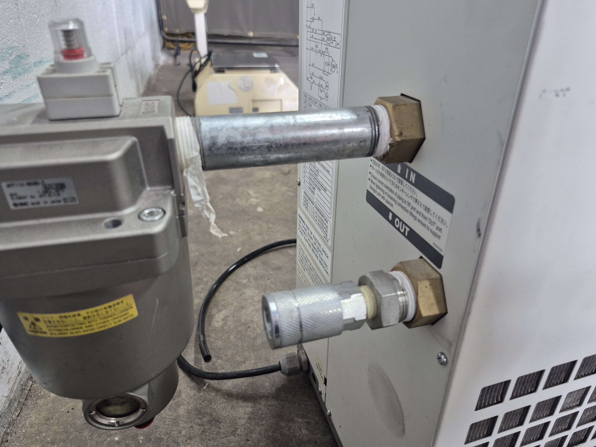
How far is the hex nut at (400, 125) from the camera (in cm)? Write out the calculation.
Edges: (399, 95), (399, 162)
Actual size ≈ 3.8 cm
Size in the image = 162 - 95 = 67 px
Focal length ≈ 400 px
Depth = focal length · actual size / size in the image = 400 · 3.8 / 67 = 22.7 cm
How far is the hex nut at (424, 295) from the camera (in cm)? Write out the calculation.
Edges: (413, 259), (427, 324)
Actual size ≈ 3.8 cm
Size in the image = √((427 - 413)² + (324 - 259)²) = 66 px
Depth = focal length · actual size / size in the image = 400 · 3.8 / 66 = 23.0 cm
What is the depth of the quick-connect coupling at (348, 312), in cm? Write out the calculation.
Edges: (264, 322), (414, 292)
Actual size ≈ 8.1 cm
Size in the image = √((414 - 264)² + (322 - 292)²) = 153 px
Depth = focal length · actual size / size in the image = 400 · 8.1 / 153 = 21.2 cm
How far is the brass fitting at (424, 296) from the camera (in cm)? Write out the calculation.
Edges: (413, 259), (427, 324)
Actual size ≈ 3.8 cm
Size in the image = √((427 - 413)² + (324 - 259)²) = 66 px
Depth = focal length · actual size / size in the image = 400 · 3.8 / 66 = 23.0 cm
